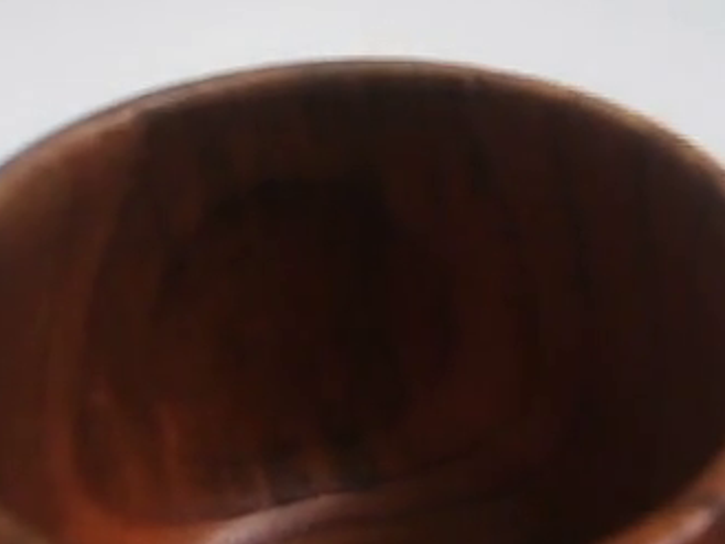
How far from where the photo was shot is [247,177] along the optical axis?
11.2 cm

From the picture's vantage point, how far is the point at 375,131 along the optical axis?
0.366 feet

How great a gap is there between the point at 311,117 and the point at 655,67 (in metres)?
0.186

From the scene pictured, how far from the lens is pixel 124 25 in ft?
0.996

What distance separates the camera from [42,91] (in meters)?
0.271

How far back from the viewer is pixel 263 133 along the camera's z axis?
11.0cm

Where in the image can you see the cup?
[353, 368]

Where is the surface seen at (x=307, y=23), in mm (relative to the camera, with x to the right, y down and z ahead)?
(-15, -69, 302)

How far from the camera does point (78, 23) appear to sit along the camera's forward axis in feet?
0.998

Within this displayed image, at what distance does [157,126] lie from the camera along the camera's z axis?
0.346ft

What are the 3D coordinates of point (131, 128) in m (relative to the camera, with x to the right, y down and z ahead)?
(-0.022, -0.014, 0.104)

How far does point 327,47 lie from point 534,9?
61 mm

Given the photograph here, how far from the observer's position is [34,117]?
0.856 ft
